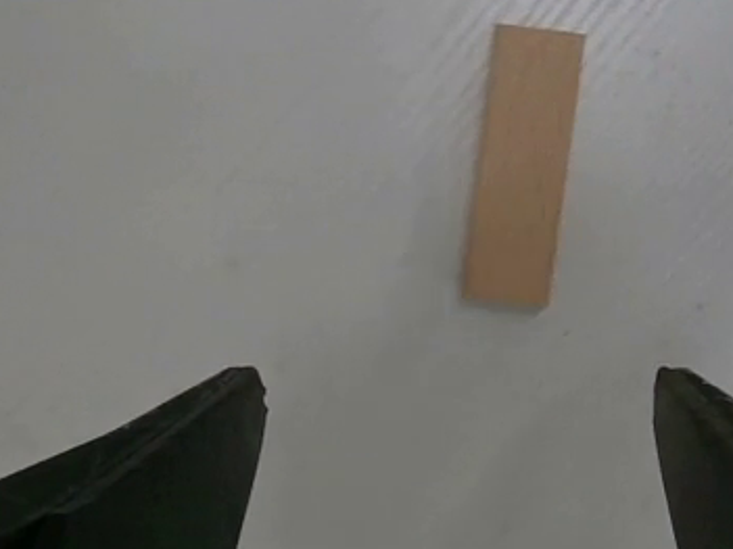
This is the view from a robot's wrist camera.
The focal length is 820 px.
Is point column 46, row 441 less than 20 centimetres out from the lens?
(1) No
(2) Yes
Answer: 1
What's the depth of point column 44, row 46 in this frame?
(1) 25.2 centimetres
(2) 13.2 centimetres
(3) 6.9 centimetres
(4) 3.6 centimetres
Answer: 1
Hey, which is nearer the camera, point column 640, row 21 or point column 188, row 287?
(1) point column 640, row 21
(2) point column 188, row 287
Answer: 1
How far into the scene is point column 533, row 19, counting from the camera?
(1) 103.5 centimetres
(2) 22.6 centimetres
(3) 48.4 centimetres
(4) 10.6 centimetres
Answer: 2
Could you estimate how far point column 665, row 7 is from the camera?
(1) 7.3 centimetres
(2) 38.1 centimetres
(3) 21.9 centimetres
(4) 12.6 centimetres
Answer: 3
what is distance of point column 385, row 191 to the camera
(1) 12.9 centimetres
(2) 7.0 centimetres
(3) 24.0 centimetres
Answer: 3
distance from point column 640, row 21 to point column 188, row 287?
(1) 24.4 centimetres
(2) 39.3 centimetres
(3) 9.4 centimetres
(4) 15.2 centimetres
Answer: 4
